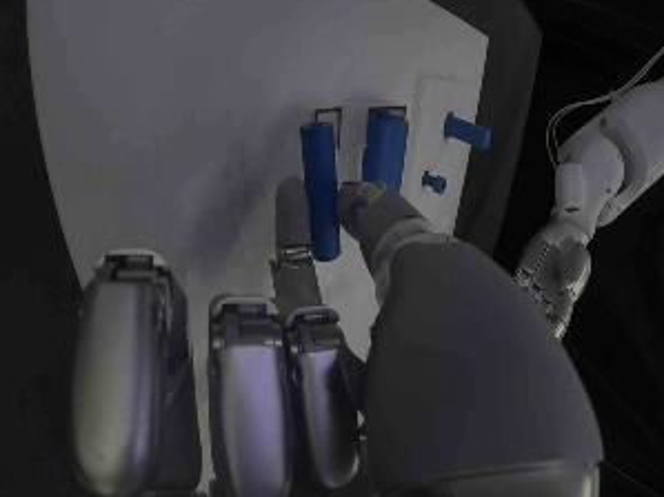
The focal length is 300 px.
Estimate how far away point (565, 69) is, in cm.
100.2
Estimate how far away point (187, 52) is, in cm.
9.5
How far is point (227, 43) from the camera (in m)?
0.107
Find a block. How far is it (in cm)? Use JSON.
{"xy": [385, 145], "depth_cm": 17.1}
